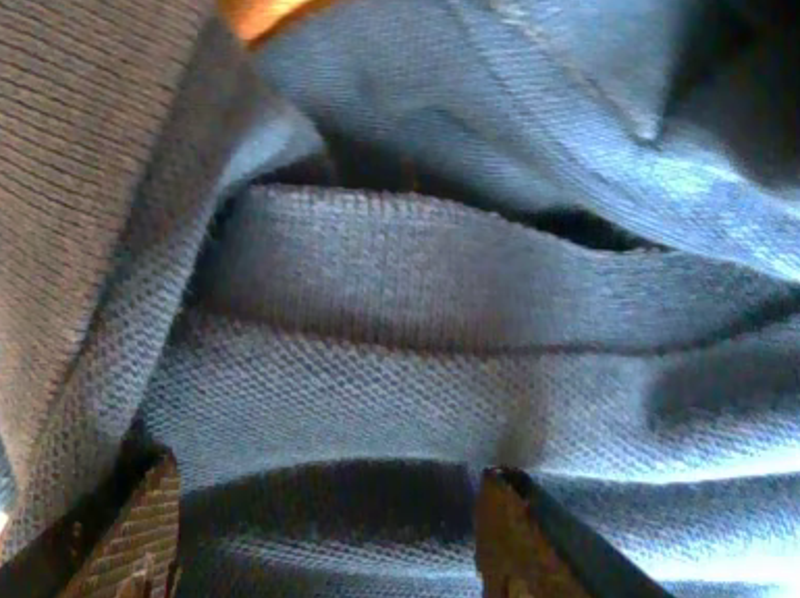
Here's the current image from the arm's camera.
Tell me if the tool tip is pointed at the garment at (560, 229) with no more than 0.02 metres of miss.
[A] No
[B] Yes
A
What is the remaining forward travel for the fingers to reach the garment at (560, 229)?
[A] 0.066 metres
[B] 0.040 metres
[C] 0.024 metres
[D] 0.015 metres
B
